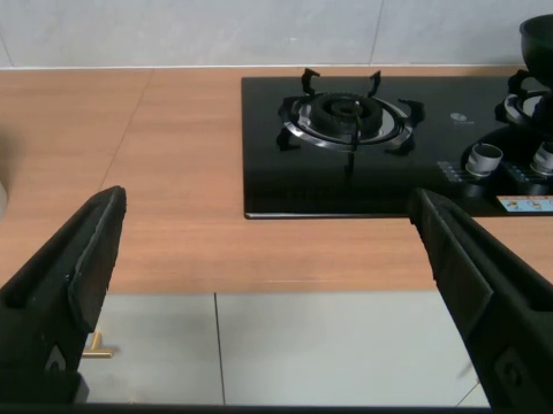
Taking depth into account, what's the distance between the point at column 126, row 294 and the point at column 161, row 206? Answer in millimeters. 117
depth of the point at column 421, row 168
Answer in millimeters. 569
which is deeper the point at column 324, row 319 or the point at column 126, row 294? point at column 324, row 319
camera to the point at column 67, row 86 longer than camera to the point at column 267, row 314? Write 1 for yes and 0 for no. 1
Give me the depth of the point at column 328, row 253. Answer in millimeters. 438
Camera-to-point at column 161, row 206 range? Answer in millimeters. 472
